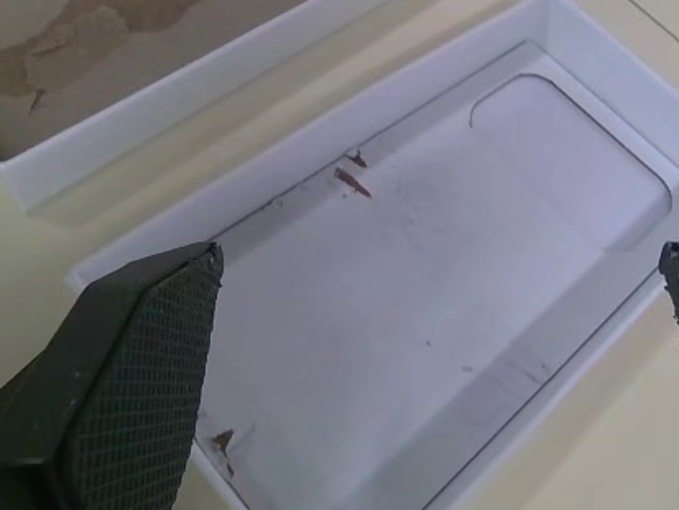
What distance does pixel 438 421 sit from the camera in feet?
0.566

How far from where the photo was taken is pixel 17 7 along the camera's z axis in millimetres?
220

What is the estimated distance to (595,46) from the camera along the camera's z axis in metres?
0.226

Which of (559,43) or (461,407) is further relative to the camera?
(559,43)

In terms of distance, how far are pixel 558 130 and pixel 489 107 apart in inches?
1.02

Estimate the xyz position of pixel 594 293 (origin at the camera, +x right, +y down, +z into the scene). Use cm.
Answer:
(7.8, 1.2, 19.5)

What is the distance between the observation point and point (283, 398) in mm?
171

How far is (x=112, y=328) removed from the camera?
72 millimetres

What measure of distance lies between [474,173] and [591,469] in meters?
0.096

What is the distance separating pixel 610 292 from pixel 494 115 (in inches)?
2.84

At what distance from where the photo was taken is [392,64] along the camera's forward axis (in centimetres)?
22.9

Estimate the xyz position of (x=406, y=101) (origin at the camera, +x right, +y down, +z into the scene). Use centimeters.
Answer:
(2.3, -5.1, 21.4)

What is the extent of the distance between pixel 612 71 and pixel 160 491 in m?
0.211

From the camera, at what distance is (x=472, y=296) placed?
0.625 feet

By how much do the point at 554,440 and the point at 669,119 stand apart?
0.397ft

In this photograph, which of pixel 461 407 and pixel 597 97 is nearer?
pixel 461 407

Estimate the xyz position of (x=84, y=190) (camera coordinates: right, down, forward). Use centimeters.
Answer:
(-7.4, -1.9, 19.3)

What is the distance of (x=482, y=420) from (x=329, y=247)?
6.5 centimetres

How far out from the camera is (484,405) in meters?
0.176

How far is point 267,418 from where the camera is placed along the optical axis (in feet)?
0.553
